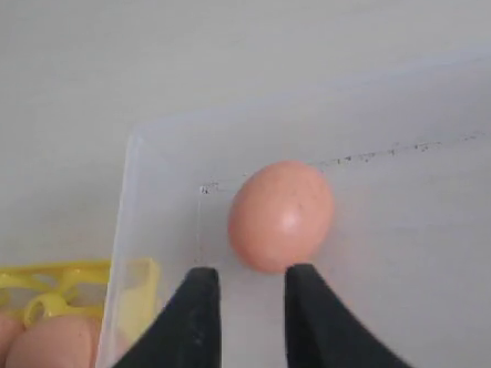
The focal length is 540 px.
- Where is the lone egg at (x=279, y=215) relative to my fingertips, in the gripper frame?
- right by 1.4 centimeters, down by 3.0 centimeters, forward by 10.4 centimeters
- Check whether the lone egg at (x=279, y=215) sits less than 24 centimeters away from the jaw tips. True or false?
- true
